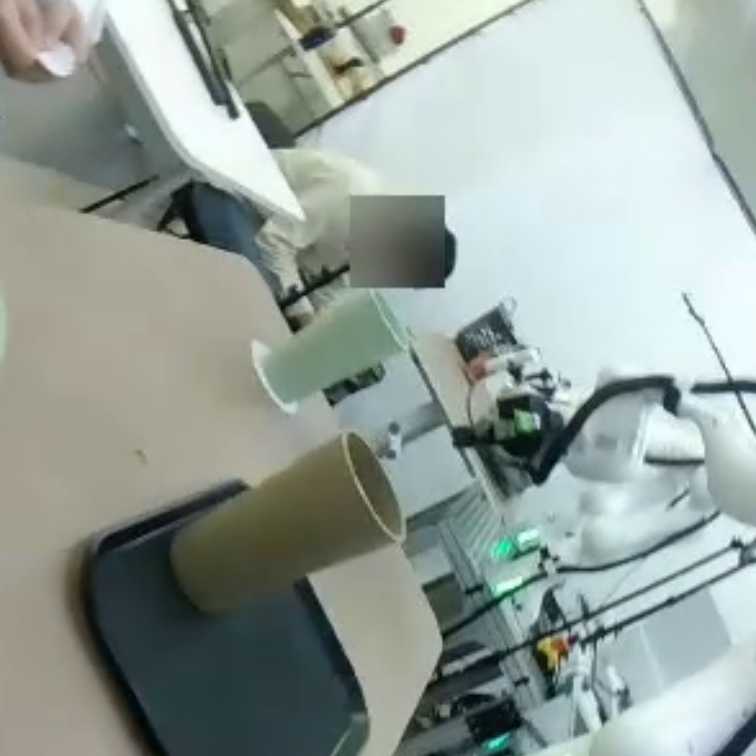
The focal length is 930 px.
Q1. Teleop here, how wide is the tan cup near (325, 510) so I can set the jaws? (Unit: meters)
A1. 0.070 m

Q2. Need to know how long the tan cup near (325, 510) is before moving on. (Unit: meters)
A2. 0.171 m

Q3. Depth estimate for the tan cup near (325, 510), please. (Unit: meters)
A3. 0.619 m

